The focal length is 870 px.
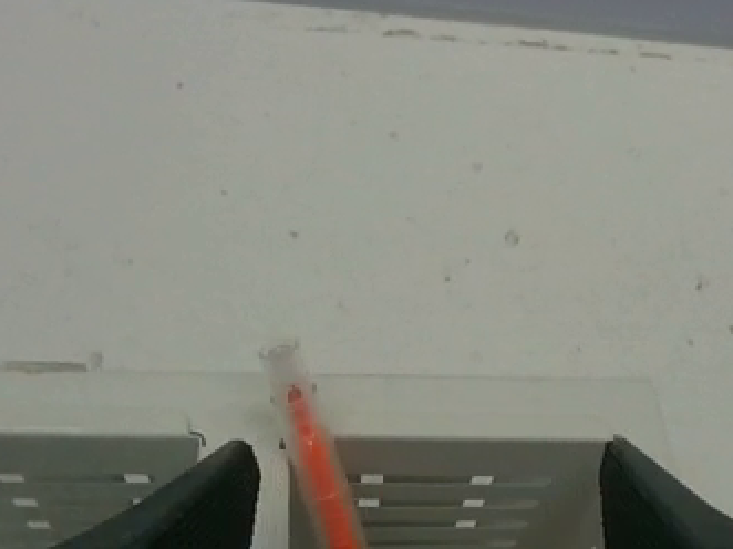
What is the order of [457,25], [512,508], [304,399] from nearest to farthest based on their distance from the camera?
[304,399], [512,508], [457,25]

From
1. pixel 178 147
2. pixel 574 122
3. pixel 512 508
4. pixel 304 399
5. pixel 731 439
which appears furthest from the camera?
pixel 574 122

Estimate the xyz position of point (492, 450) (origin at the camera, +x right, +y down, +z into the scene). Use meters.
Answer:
(0.028, 0.039, 0.187)

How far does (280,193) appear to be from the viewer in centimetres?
40.6

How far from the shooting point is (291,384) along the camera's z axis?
180 mm

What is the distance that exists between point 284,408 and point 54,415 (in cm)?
4.7

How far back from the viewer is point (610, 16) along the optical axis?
526mm

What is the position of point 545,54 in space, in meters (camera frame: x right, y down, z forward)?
(0.101, -0.122, 0.488)

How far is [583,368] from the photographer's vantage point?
1.159 feet

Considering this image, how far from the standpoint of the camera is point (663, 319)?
373mm

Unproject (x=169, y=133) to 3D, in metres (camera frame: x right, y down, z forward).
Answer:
(-0.091, -0.065, 0.425)

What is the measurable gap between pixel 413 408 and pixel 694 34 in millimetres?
429

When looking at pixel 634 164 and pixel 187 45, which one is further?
pixel 187 45

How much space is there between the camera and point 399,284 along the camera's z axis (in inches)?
14.79

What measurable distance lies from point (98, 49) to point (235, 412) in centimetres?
32.7

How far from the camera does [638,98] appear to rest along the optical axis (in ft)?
1.541

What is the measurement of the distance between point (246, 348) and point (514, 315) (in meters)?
0.113

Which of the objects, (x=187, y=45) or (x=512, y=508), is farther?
(x=187, y=45)

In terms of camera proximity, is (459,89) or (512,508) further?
(459,89)

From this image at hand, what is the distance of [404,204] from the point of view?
40.7cm

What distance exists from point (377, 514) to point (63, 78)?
12.50 inches

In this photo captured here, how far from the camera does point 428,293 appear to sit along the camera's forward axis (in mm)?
374
